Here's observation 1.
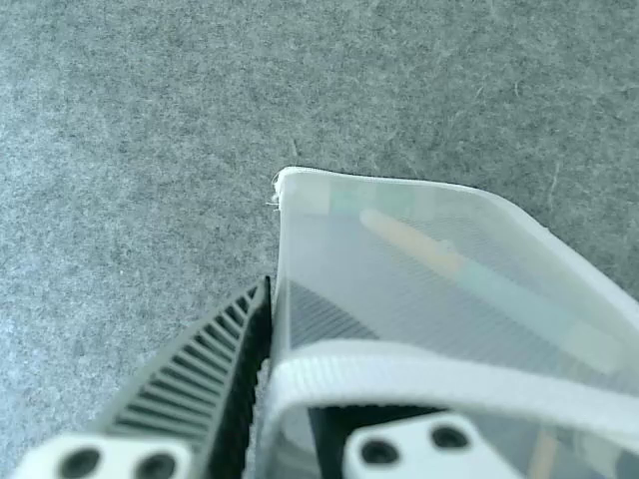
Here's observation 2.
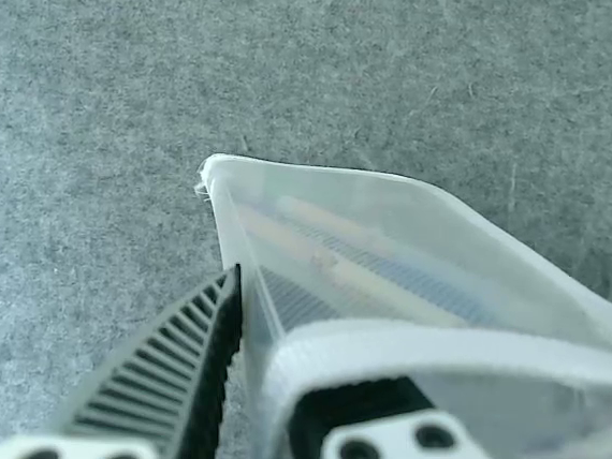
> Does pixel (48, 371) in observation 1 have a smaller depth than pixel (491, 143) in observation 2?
Yes.
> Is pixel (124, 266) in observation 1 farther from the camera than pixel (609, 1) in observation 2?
No.
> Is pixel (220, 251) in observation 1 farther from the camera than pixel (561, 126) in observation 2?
No.
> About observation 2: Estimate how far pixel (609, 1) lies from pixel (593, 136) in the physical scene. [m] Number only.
0.120
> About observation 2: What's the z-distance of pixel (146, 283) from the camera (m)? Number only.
0.281
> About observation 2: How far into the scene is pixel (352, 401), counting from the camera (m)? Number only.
0.086
